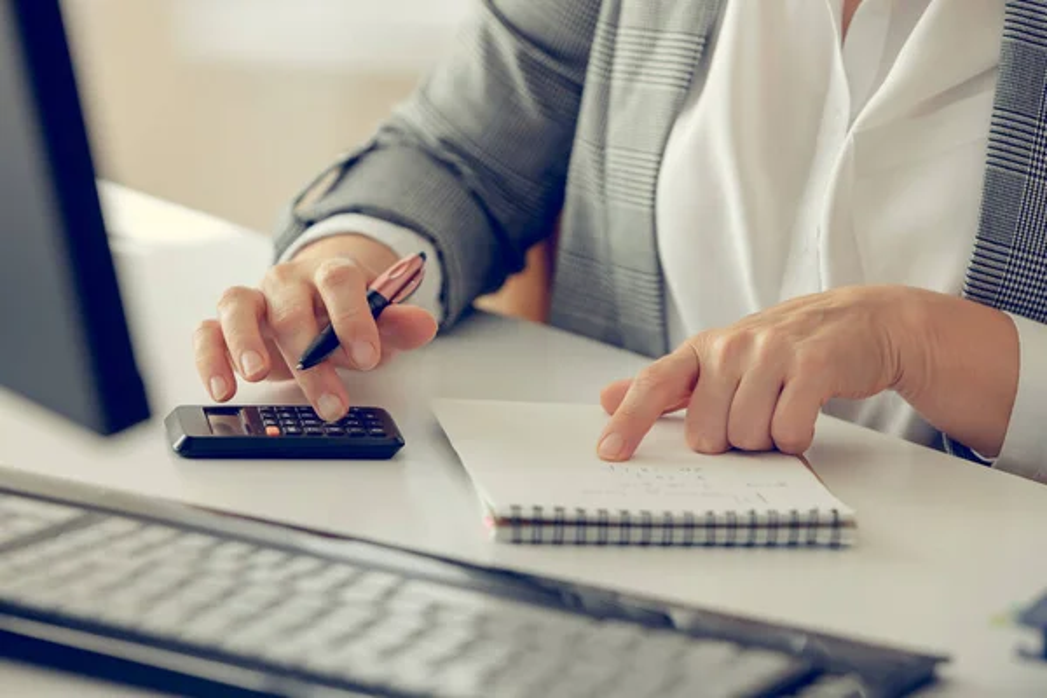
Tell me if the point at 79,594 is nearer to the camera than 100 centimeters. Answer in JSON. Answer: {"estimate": true}
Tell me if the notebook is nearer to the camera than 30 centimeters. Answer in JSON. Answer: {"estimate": false}
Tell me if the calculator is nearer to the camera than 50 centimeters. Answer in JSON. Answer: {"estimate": false}
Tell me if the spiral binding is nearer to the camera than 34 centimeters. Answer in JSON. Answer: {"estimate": false}
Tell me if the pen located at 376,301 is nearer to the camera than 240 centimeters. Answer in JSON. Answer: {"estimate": true}
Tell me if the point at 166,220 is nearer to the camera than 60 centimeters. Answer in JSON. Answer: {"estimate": false}
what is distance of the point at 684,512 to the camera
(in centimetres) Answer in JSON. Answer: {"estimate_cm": 80.9}
